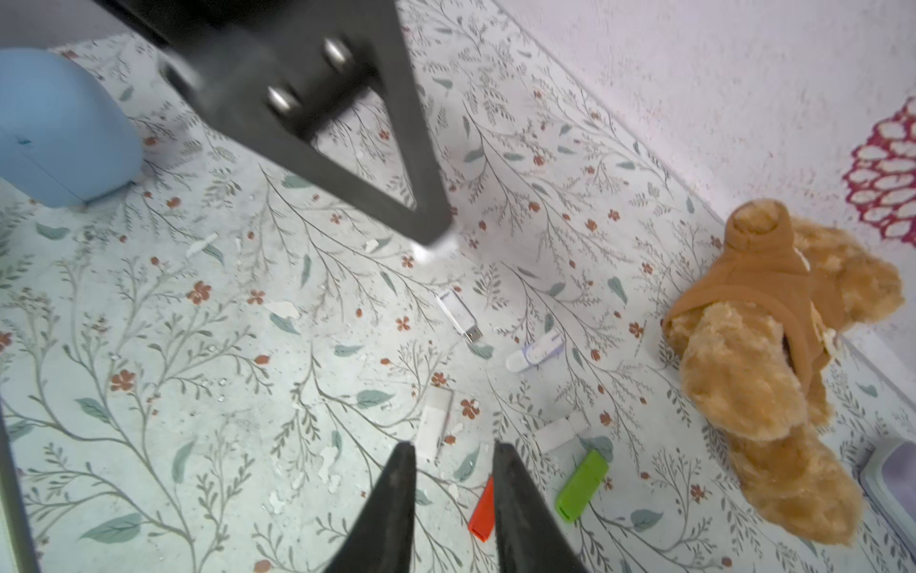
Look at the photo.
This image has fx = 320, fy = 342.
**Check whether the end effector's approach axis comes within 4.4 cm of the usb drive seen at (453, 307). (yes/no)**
No

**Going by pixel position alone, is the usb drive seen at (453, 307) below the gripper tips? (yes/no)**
No

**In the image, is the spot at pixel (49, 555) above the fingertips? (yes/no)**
No

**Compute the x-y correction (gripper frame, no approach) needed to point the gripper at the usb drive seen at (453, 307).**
Left: 0.3 cm, then down: 7.5 cm

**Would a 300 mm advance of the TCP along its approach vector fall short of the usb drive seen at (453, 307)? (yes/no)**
No

